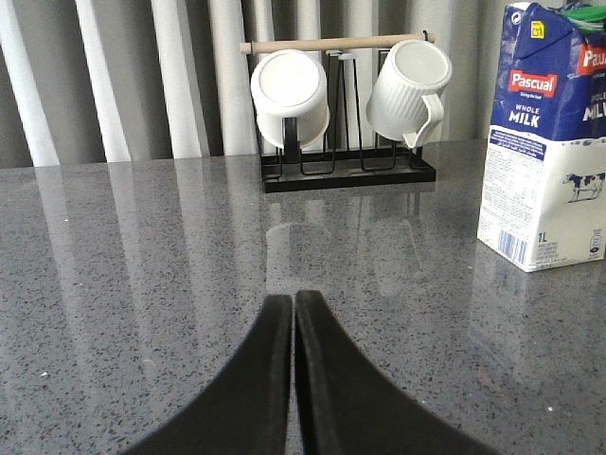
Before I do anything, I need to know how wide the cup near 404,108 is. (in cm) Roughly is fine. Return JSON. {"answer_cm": 8}
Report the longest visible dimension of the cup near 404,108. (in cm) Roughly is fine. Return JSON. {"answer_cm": 12}
